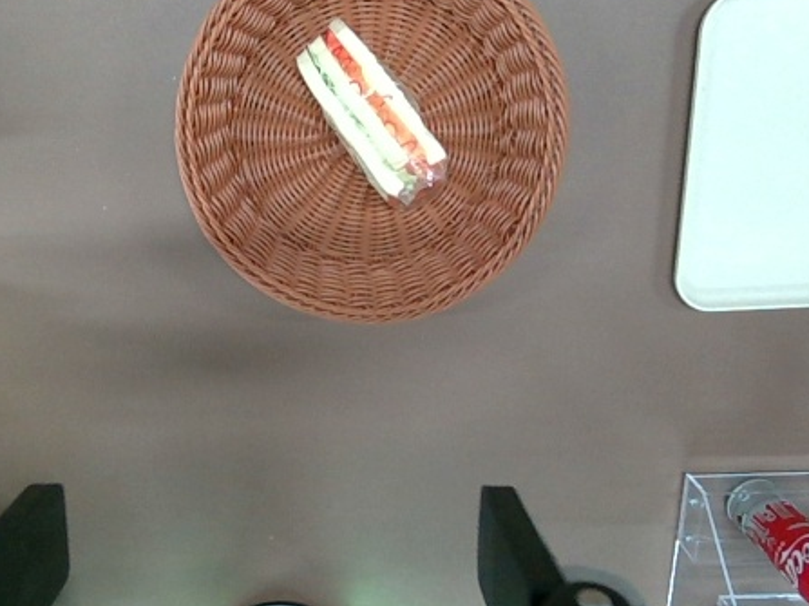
**Question:** From the camera's view, to which side is the gripper displaced from the sandwich, right or left?
**Answer:** Left

**Question:** Which side of the image centre has room free of the basket seen at (x=254, y=190), left or right?
**Answer:** Right

**Question:** To tow the basket seen at (x=254, y=190) further from the centre of the photo, which side of it should the rope be tied to, left or right?
**Answer:** Left

**Question:** Would an arrow drawn from the gripper pointing toward the sandwich aim to the left or right?
**Answer:** Right

